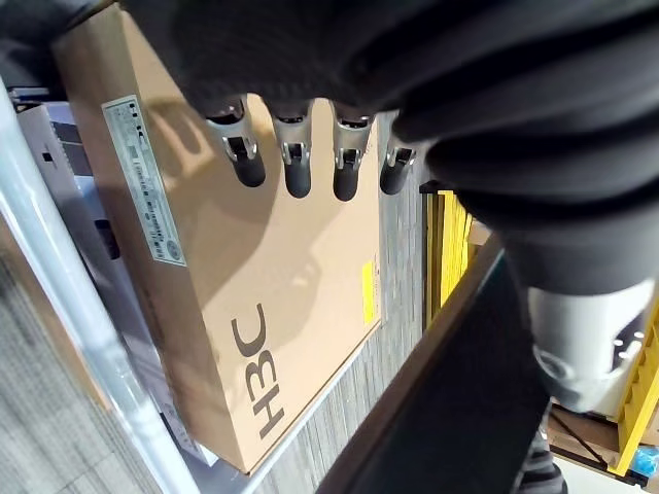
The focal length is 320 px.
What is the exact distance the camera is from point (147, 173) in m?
0.212

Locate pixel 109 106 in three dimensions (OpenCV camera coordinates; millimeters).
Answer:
(-145, -102, 207)

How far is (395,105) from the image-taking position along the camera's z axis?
0.210 feet

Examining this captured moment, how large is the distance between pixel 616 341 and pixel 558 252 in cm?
3.3

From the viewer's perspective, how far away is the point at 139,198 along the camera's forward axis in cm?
22.7

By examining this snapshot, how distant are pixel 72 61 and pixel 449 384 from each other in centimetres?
29.2

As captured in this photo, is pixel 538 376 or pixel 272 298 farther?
pixel 272 298

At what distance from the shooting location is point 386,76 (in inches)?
2.27

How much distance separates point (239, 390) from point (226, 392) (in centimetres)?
1.5

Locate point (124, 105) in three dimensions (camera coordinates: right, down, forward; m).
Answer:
(-0.131, -0.099, 0.200)

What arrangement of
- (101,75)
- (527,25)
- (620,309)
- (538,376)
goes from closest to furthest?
(527,25) → (620,309) → (538,376) → (101,75)

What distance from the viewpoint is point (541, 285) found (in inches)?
2.91

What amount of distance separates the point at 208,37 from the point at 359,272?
1.277 ft

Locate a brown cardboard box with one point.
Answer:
(238, 258)

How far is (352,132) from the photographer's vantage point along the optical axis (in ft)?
0.458

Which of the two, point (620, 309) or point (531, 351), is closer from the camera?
point (620, 309)

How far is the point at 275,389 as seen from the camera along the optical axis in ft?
1.084

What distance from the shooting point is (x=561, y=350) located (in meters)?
0.083
